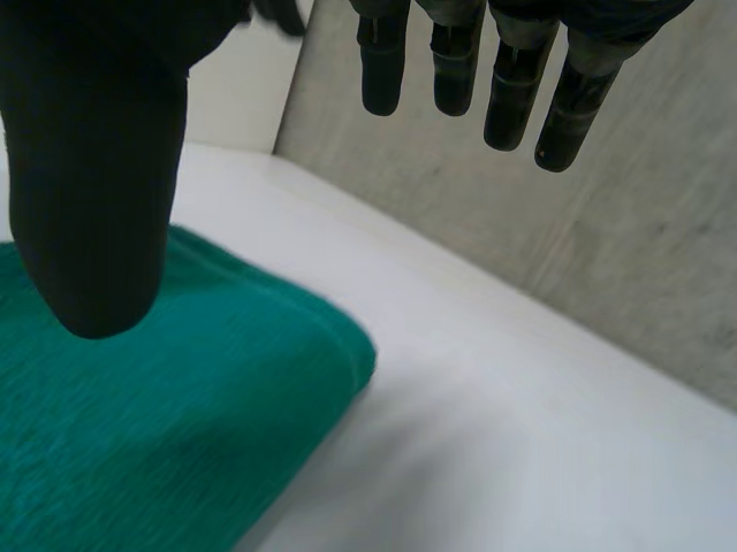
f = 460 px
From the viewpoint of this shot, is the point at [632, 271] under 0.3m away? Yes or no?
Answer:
No
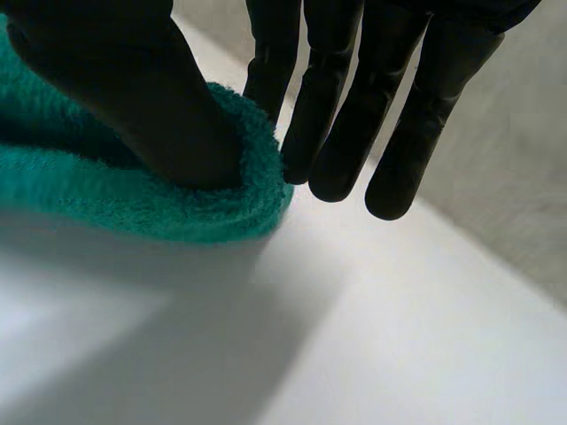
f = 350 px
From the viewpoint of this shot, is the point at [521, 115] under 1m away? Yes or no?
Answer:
Yes
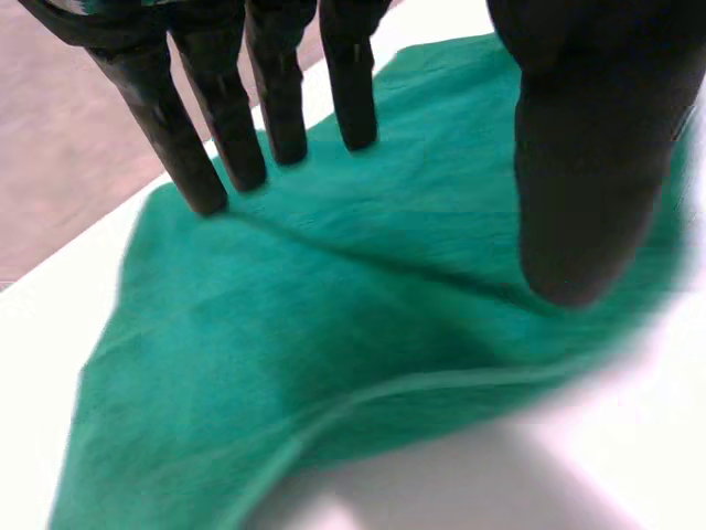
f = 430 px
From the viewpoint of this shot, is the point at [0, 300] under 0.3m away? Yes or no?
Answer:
No
